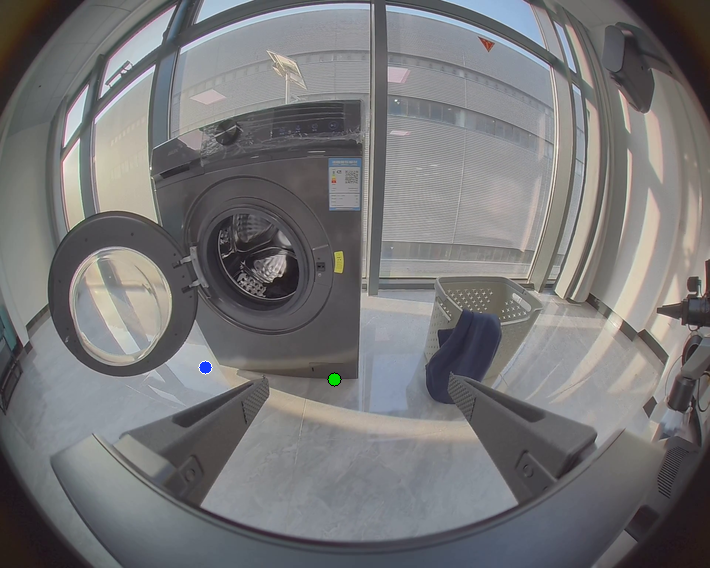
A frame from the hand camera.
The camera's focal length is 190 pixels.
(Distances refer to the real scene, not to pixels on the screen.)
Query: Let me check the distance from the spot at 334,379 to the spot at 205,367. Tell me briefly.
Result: About 58.1 centimetres, straight-line.
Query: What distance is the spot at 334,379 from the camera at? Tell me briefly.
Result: I'd estimate 69.0 centimetres.
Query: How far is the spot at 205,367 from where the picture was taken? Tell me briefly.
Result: I'd estimate 67.6 centimetres.
